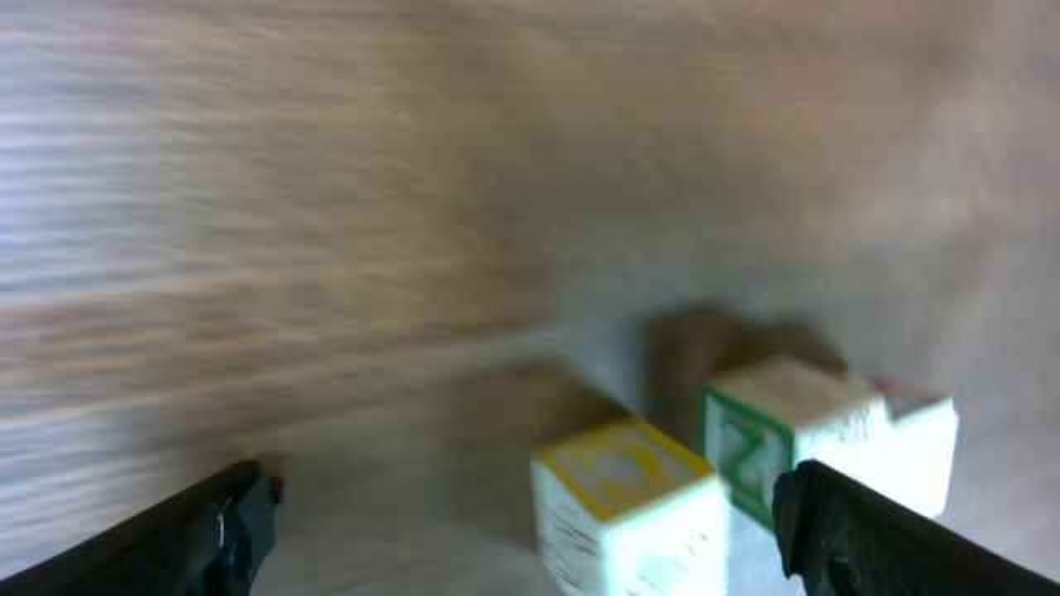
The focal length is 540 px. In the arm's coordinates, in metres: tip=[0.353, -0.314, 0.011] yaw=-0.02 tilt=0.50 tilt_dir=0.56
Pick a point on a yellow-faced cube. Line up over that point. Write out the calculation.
Yellow-faced cube: at (631, 502)
Going straight down, the gripper lands at: (481, 435)
Error right in the picture ≈ 0.022 m
Error up in the picture ≈ -0.007 m
Picture right, in the arm's axes = (cos(yaw), sin(yaw)) = (cos(-0.02), sin(-0.02)) = (1.000, -0.020)
Picture up, in the arm's axes = (-sin(yaw), cos(yaw)) = (0.020, 1.000)
Move = error right × picture right + error up × picture up = 0.022 × (1.000, -0.020) + (-0.007) × (0.020, 1.000) = (0.022, -0.007) m
New position = tip + move = (0.353, -0.314) + (0.022, -0.007) = (0.375, -0.321) m
Length of the move = √(0.022² + (-0.007)²) = 0.023 m
Already lined up (within 0.02 m)? 0.023 ≥ 0.02, so no
